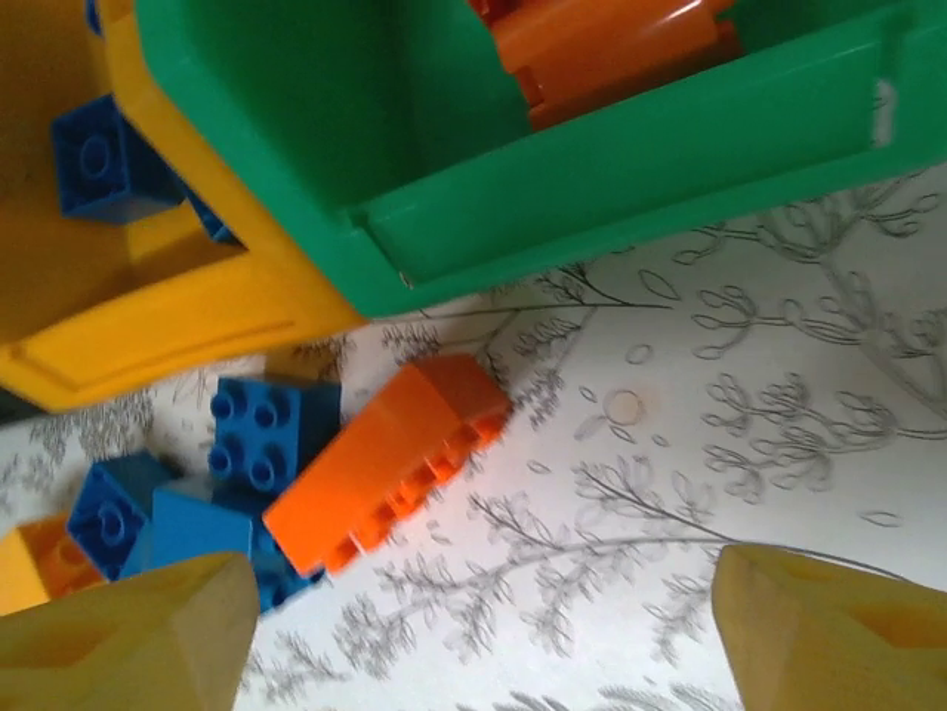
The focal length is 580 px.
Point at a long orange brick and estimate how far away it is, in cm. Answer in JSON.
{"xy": [392, 459], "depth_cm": 13.5}
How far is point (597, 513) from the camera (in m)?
0.148
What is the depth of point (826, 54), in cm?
8.5
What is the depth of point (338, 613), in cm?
18.2
